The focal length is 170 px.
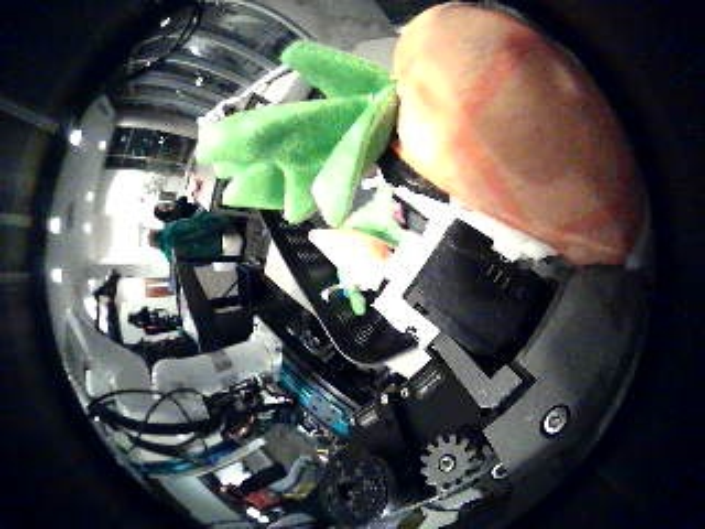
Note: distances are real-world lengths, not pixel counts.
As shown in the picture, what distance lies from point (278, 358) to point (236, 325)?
0.280m

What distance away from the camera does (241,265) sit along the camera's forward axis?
1.229m

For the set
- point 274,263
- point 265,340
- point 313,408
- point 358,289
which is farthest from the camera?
point 274,263

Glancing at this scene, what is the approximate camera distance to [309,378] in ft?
1.124

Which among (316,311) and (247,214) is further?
(247,214)

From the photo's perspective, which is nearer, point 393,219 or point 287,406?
point 393,219

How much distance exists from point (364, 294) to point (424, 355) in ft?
0.545

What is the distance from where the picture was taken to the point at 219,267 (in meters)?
1.662

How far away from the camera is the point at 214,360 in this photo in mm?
285

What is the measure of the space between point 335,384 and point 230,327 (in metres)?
0.455

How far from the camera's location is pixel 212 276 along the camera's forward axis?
88.96 inches

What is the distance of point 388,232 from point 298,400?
1.641ft

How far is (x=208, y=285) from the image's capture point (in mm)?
2260

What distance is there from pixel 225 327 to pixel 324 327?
1.762 ft

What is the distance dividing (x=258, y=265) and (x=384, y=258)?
1268 millimetres

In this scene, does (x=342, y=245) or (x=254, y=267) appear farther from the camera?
(x=254, y=267)

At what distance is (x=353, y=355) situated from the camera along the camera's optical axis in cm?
19.4

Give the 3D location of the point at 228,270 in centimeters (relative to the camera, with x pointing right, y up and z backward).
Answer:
(-145.1, -11.4, -170.7)

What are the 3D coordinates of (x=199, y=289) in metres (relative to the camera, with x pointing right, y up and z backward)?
(-0.731, -0.143, -0.623)

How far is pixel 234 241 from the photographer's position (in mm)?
1679

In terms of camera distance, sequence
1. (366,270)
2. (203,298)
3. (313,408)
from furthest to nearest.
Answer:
(203,298), (313,408), (366,270)

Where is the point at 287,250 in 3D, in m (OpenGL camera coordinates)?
(-0.103, 0.017, -0.266)

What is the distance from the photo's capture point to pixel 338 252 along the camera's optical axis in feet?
0.676
